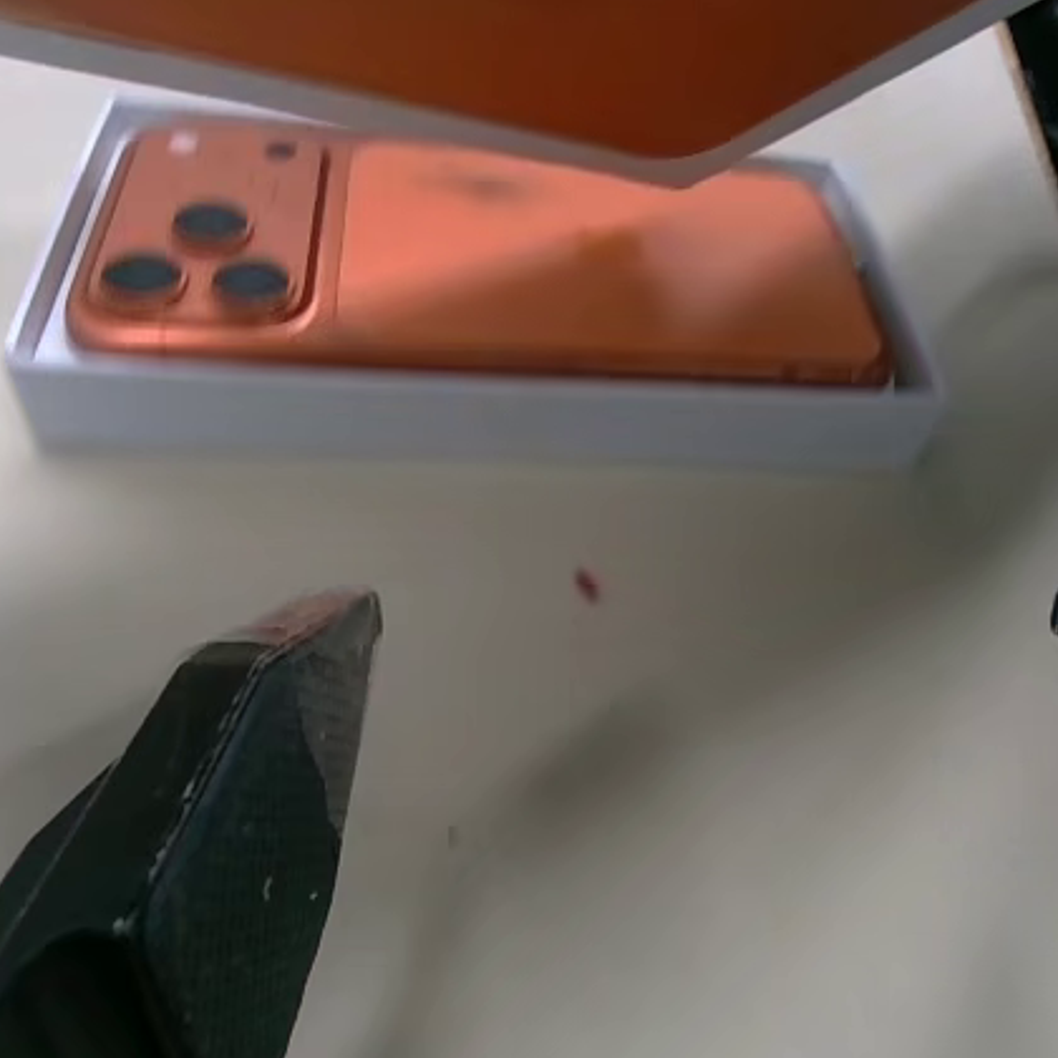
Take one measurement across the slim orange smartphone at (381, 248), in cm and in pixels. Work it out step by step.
Real size ≈ 15.4 cm
Edges: (95, 233), (857, 273)
Size in pixels = sqrt((857 - 95)^2 + (273 - 233)^2) = 763 px
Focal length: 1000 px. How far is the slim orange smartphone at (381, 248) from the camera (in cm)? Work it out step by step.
Depth = focal length * real size / size in pixels = 1000 * 15.4 / 763 = 20.2 cm
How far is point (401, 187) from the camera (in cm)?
20.4
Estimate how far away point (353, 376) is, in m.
0.18
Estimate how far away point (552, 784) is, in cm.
15.7
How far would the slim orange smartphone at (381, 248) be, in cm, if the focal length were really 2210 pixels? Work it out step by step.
Depth = focal length * real size / size in pixels = 2210 * 15.4 / 763 = 44.6 cm
